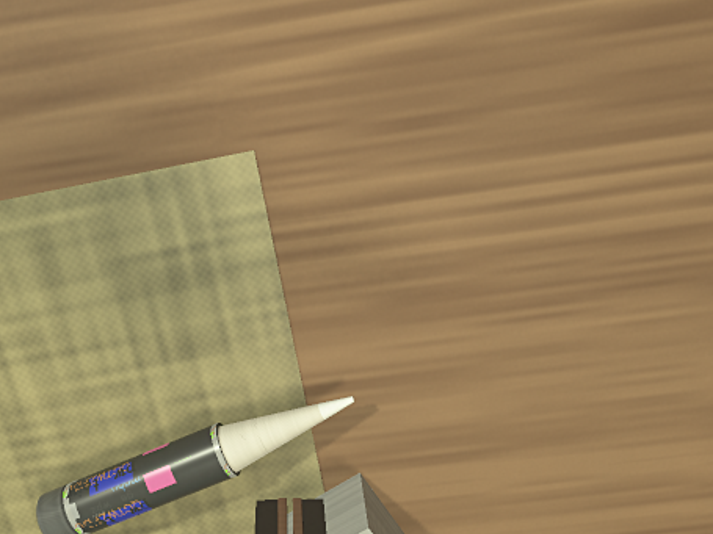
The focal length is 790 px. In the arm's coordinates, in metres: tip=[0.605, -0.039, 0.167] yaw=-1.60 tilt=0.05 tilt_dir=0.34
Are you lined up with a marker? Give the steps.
Marker: pixel (170, 472)
Spot straight below the gripper: (291, 344)
Gap right in the image ≈ -0.036 m
Gap up in the image ≈ -0.034 m
Image right, in the arm's axes = (cos(yaw), sin(yaw)) = (cos(-1.60), sin(-1.60)) = (-0.029, -1.000)
Image up, in the arm's axes = (-sin(yaw), cos(yaw)) = (1.000, -0.029)
Move = gap right · image right + gap up · image up = -0.036 · (-0.029, -1.000) + (-0.034) · (1.000, -0.029) = (-0.033, 0.037) m
New position = tip + move = (0.605, -0.039) + (-0.033, 0.037) = (0.572, -0.002) m
Length of the move = √((-0.033)² + 0.037²) = 0.050 m
Lined up (within 0.02 m)? 0.050 ≥ 0.02, so no
